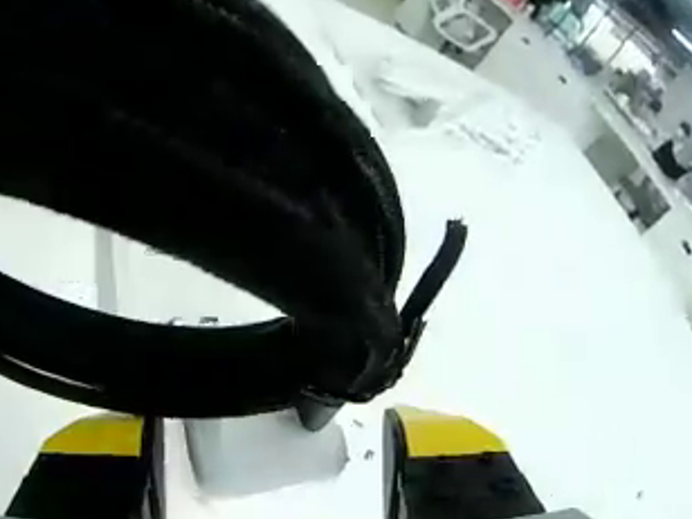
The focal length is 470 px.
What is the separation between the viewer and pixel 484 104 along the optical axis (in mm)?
470

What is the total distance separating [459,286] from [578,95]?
97.68 inches

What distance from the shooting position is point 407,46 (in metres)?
0.661

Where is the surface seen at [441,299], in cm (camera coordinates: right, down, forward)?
(6.3, 2.7, 31.0)

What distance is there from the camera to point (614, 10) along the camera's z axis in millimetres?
4011

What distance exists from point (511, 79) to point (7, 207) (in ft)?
9.418

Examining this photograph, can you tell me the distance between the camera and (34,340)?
7.8 cm

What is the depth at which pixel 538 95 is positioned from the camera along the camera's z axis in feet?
8.072

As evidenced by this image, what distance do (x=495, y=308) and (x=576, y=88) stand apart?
2489 mm

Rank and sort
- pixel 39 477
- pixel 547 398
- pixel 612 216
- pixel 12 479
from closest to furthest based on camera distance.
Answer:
pixel 39 477, pixel 12 479, pixel 547 398, pixel 612 216

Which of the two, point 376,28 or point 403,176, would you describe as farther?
point 376,28

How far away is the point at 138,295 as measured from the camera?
19.0 centimetres

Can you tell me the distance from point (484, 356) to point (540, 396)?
0.194 feet

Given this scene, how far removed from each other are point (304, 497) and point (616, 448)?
11.58 inches

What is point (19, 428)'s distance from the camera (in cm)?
14.1

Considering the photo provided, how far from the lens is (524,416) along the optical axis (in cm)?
28.6

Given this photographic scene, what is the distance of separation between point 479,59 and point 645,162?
4.166 ft

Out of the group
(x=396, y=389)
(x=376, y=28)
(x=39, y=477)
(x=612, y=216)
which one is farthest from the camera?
(x=612, y=216)

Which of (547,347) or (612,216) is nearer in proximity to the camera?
(547,347)

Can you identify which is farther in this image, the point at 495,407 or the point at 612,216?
the point at 612,216

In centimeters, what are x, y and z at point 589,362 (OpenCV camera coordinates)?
(22.1, 9.6, 38.2)

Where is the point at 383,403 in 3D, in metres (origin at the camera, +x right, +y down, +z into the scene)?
(0.020, 0.072, 0.230)

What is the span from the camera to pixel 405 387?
244mm
